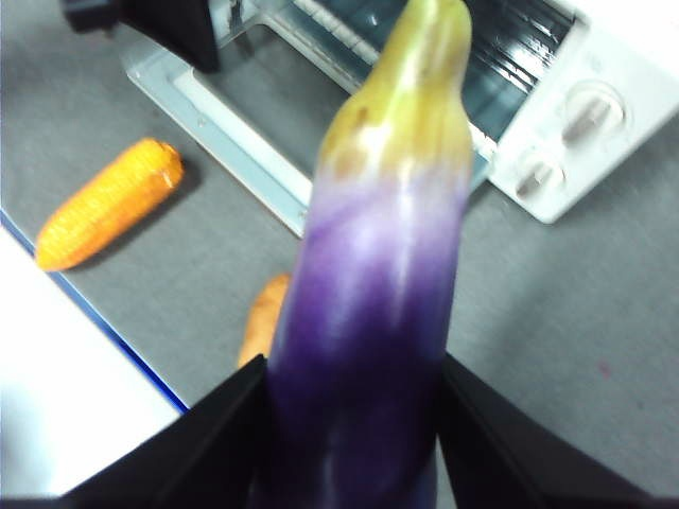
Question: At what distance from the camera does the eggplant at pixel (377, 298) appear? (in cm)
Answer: 9.1 cm from the camera.

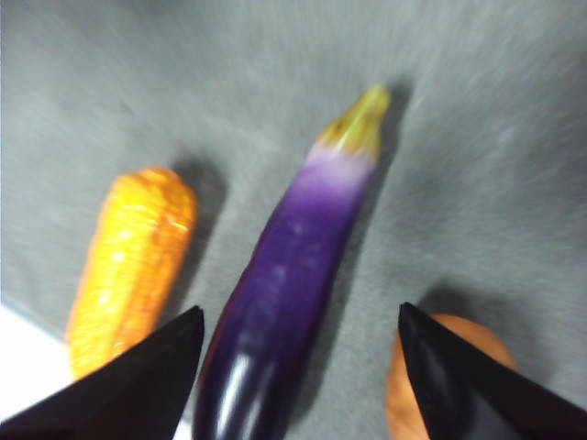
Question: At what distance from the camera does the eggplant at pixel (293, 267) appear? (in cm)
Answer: 18.1 cm from the camera.

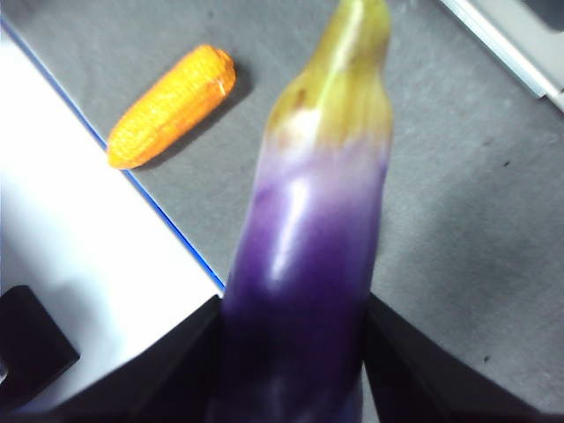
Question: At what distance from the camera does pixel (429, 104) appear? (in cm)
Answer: 35.9 cm from the camera.

